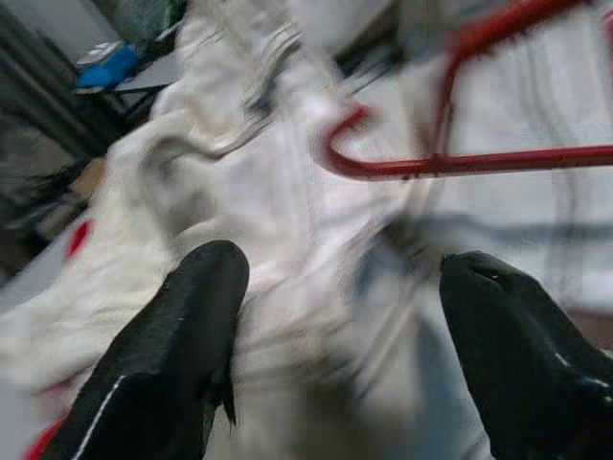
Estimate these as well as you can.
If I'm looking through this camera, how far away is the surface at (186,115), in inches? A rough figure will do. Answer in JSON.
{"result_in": 9}
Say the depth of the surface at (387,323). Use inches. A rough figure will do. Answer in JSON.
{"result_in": 5}
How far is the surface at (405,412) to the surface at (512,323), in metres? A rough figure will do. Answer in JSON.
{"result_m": 0.05}
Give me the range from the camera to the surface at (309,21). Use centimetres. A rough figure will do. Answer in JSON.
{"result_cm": 18}
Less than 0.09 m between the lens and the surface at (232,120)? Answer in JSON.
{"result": false}
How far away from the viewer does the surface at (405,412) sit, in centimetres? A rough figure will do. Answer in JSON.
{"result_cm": 11}
